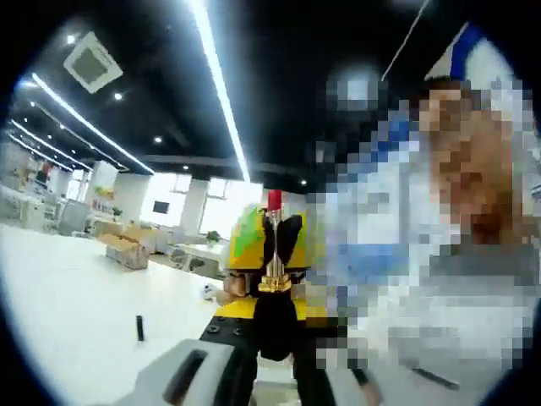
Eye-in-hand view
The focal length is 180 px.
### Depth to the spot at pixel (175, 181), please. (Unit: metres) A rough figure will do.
Approximately 4.95 metres.

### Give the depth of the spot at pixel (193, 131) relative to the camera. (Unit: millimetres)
Approximately 3073 millimetres.

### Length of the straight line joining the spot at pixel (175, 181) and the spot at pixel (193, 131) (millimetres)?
Approximately 2475 millimetres.

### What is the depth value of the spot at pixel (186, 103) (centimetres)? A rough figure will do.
Approximately 225 centimetres.

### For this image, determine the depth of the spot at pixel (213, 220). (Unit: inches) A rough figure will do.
Approximately 186 inches.

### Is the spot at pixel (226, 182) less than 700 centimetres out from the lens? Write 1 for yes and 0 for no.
1

